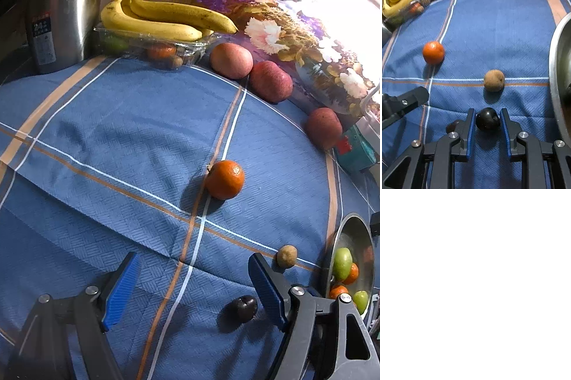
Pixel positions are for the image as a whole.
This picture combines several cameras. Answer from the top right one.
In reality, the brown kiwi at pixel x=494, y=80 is 24 millimetres wide.
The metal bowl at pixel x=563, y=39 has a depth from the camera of 118 millimetres.
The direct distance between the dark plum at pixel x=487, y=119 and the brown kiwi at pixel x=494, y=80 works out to 42 millimetres.
